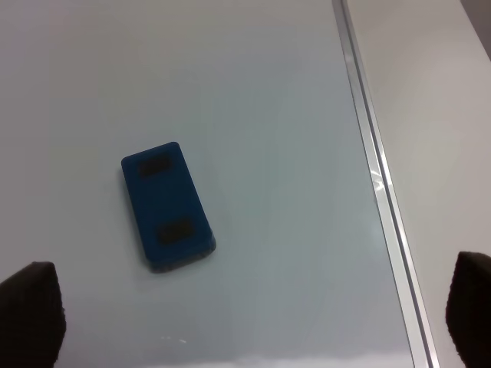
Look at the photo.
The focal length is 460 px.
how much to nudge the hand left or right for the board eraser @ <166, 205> 69mm left
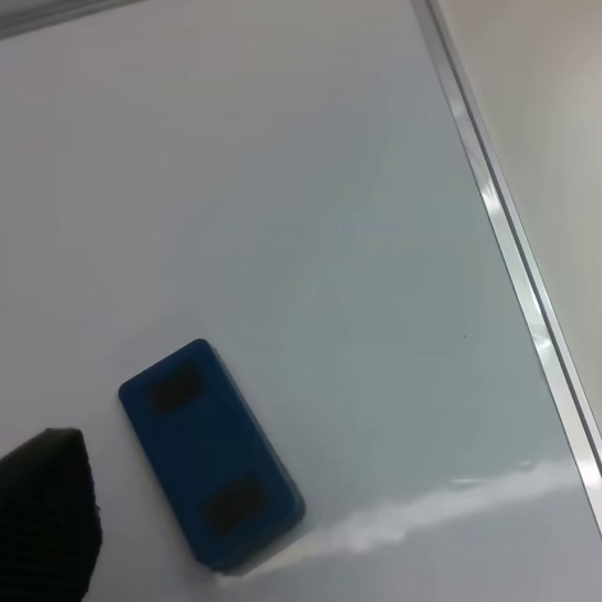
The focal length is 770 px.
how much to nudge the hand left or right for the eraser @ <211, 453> 101mm left
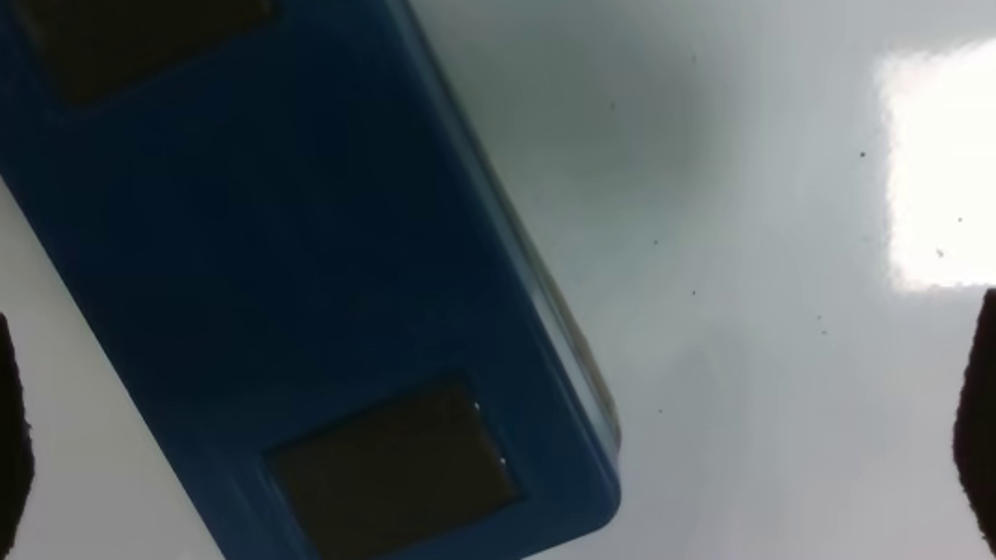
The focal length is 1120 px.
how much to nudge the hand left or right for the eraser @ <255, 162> 31mm left
